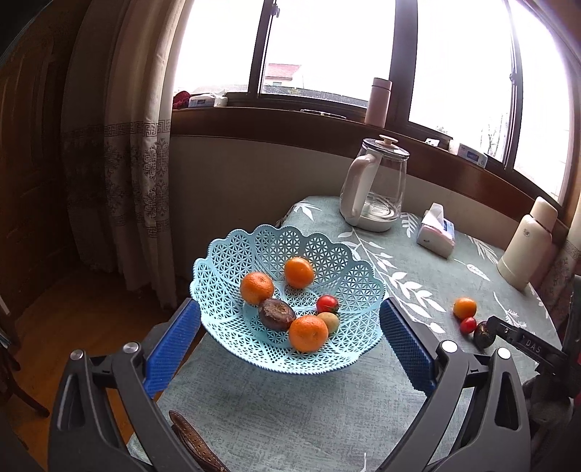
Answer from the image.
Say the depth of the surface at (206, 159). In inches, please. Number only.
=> 29.8
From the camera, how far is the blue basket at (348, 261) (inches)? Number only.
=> 11.7
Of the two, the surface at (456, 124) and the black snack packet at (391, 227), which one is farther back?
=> Not in view.
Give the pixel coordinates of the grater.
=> Can't see any grater.
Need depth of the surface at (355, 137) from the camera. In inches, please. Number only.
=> 23.5
